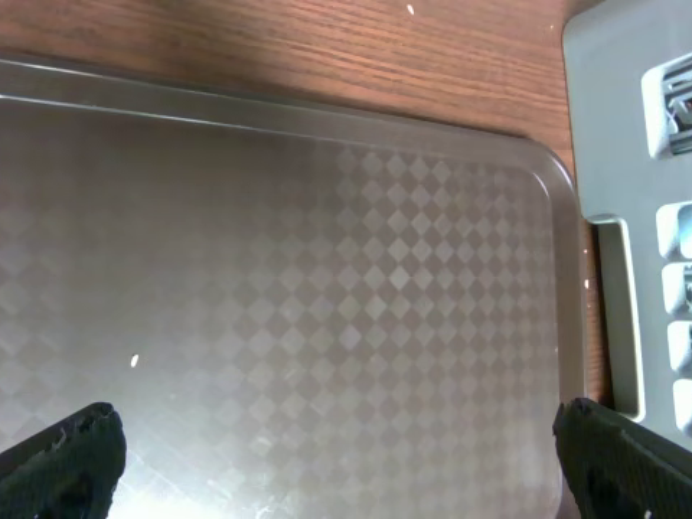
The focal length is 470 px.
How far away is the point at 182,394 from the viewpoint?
0.775 ft

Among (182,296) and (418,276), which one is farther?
(418,276)

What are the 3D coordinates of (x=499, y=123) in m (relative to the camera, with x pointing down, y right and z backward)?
(-0.100, 0.113, -0.346)

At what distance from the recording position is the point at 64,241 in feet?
0.715

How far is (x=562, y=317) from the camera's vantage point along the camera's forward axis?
1.169ft

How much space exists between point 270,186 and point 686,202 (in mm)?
270

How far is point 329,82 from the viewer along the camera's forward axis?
0.940ft

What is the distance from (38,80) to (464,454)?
0.323m

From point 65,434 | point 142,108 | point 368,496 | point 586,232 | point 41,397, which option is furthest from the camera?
point 586,232

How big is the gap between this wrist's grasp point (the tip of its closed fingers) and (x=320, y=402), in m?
0.181

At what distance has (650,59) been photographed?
326 mm

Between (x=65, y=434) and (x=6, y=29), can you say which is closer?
(x=65, y=434)

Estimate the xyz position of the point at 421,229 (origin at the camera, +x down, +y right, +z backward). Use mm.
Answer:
(-19, 49, -308)

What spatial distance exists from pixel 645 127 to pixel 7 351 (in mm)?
404

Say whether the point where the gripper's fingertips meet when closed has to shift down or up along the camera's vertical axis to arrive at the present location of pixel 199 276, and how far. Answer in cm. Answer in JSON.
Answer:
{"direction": "up", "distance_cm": 2.5}

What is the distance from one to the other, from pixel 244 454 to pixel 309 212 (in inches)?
5.44

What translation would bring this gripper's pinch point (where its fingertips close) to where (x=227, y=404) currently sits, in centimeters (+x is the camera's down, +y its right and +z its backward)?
(4.3, -6.0, -15.1)

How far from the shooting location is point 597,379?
1.203ft

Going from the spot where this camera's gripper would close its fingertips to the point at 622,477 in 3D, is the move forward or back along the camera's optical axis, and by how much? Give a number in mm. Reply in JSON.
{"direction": "back", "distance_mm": 19}

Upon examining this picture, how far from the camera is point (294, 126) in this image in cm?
27.2

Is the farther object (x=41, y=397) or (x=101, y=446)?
(x=41, y=397)

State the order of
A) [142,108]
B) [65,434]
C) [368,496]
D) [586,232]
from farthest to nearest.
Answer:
[586,232]
[368,496]
[142,108]
[65,434]

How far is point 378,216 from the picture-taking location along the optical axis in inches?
11.59

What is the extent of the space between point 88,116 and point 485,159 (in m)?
0.251

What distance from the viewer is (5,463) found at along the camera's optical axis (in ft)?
0.213

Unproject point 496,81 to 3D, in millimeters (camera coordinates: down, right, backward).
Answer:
(-132, 111, -347)

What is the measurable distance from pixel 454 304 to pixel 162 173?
7.83 inches
